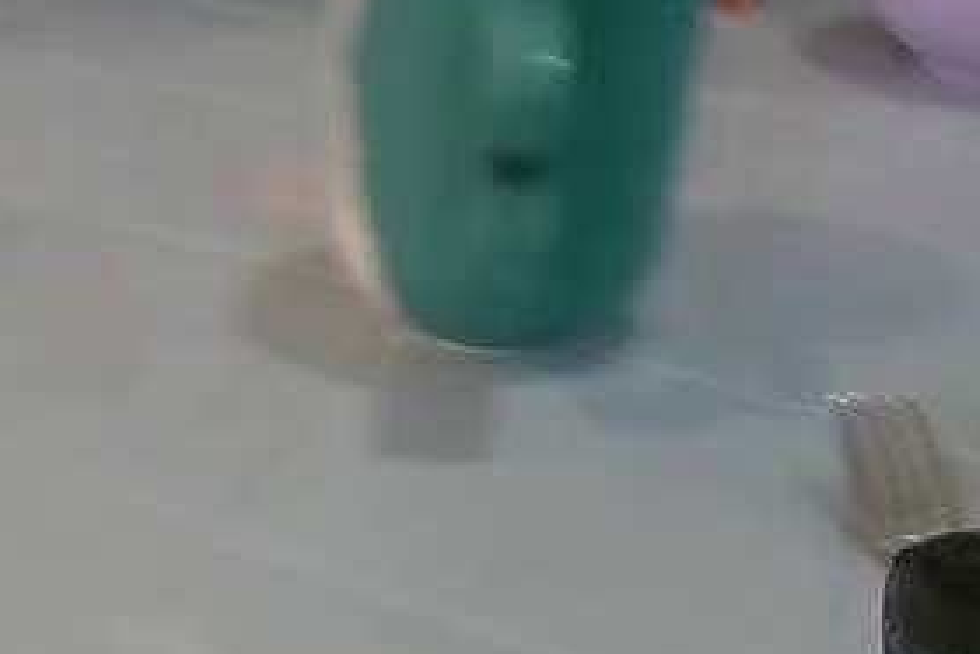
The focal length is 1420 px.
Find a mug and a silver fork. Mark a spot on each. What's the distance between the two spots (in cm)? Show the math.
Mug: at (516, 1), depth ~ 25.6 cm
Silver fork: at (904, 501), depth ~ 26.8 cm
Difference in the image plane ~ 11.8 cm
Depth difference = 26.8 - 25.6 = 1.2 cm
Distance = sqrt(difference in the image plane**2 + depth difference**2) = sqrt(11.8**2 + 1.2**2) = 11.9 cm
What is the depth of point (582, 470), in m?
0.276
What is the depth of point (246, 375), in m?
0.304
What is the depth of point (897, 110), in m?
0.488
